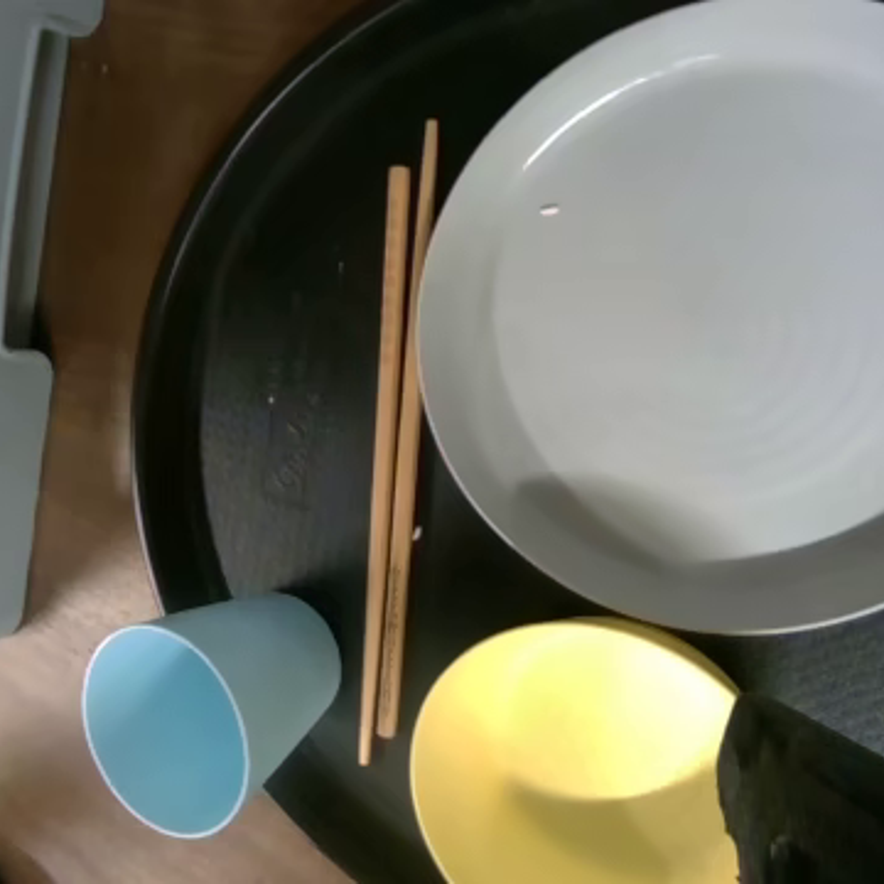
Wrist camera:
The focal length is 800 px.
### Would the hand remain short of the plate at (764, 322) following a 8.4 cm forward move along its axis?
yes

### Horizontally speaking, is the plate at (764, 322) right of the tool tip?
yes

